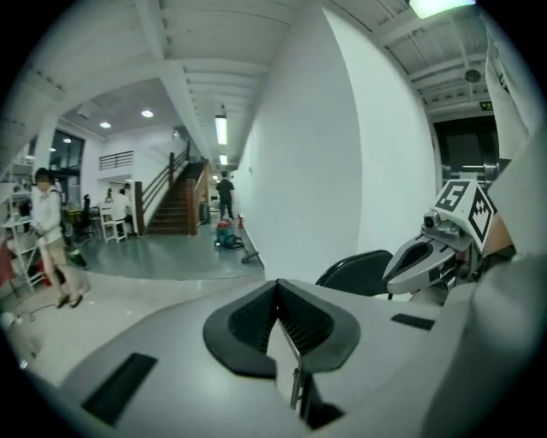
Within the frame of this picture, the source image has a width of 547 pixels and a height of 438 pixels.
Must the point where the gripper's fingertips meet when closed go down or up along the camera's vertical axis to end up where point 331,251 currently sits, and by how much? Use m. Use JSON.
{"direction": "down", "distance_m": 0.070}

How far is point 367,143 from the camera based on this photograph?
30.9cm

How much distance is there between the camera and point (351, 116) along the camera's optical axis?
30.4 cm

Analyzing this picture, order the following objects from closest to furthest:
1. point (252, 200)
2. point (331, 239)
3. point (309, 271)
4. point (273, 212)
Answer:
point (331, 239), point (309, 271), point (273, 212), point (252, 200)

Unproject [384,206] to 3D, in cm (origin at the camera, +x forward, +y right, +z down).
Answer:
(35.0, 36.1, -3.8)

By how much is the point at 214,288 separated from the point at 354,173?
160.3 centimetres

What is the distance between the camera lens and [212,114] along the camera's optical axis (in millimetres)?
2103

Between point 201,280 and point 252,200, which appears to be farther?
point 252,200

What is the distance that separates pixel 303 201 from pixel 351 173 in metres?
0.306

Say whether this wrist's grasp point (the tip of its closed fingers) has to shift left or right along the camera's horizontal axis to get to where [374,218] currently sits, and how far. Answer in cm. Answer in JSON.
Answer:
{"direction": "right", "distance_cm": 30.6}

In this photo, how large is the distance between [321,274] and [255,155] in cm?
169.9

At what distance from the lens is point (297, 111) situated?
601 millimetres

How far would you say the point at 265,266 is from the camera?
1.430 m

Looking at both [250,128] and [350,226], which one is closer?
[350,226]

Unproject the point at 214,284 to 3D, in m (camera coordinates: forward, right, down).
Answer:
(1.272, -0.658, 0.738)

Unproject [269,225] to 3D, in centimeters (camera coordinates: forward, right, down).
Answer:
(122.8, -4.4, 7.0)

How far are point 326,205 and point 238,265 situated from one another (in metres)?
1.480

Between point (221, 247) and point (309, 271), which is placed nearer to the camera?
point (309, 271)

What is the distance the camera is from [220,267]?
1534mm

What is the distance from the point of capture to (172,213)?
3.090 metres

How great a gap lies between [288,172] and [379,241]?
619 mm

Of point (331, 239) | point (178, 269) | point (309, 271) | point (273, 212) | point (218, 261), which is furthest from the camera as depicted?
point (218, 261)

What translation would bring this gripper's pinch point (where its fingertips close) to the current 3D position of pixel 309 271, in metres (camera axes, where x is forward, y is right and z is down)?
(0.487, 0.166, 0.210)

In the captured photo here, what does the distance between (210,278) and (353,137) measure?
162.0cm

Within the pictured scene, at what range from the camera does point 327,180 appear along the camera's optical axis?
1.493 feet

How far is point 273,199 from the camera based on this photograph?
1105mm

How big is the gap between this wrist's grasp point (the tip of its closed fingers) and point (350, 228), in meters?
0.343
